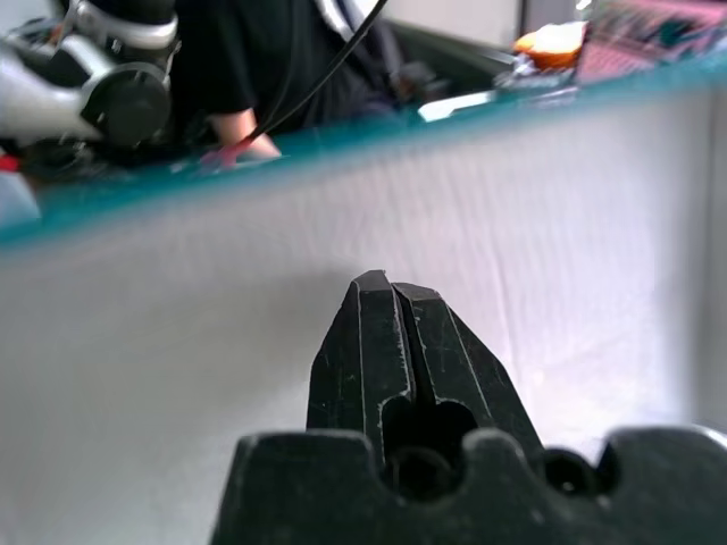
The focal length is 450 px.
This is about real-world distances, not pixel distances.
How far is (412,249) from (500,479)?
0.089 m

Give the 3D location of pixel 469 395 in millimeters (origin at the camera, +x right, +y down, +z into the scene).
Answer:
(16, 18, 64)

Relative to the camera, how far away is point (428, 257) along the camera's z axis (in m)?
0.134

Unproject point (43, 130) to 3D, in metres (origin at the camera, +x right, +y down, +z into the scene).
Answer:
(-0.206, -0.093, 0.291)

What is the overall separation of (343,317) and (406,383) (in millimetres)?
19

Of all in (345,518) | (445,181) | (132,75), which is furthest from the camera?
(132,75)

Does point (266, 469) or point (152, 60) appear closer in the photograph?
point (266, 469)

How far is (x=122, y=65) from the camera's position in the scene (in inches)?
11.59

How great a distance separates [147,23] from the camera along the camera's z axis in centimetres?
28.7

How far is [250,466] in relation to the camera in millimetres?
48

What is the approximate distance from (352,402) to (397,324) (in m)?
0.017

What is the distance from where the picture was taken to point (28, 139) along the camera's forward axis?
0.292m

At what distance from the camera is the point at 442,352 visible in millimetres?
71

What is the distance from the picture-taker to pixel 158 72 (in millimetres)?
310

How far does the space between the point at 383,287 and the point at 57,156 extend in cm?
32.1

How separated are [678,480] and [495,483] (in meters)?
0.019

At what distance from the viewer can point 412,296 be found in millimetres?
83

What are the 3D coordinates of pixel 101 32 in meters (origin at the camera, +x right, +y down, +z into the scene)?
(-0.164, -0.154, 0.284)

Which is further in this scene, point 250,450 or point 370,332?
point 370,332

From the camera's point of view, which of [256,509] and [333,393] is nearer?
[256,509]

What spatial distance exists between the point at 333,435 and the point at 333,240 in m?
0.072

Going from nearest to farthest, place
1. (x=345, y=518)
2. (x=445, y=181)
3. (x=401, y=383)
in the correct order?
(x=345, y=518)
(x=401, y=383)
(x=445, y=181)

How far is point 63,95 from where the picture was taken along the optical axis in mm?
286
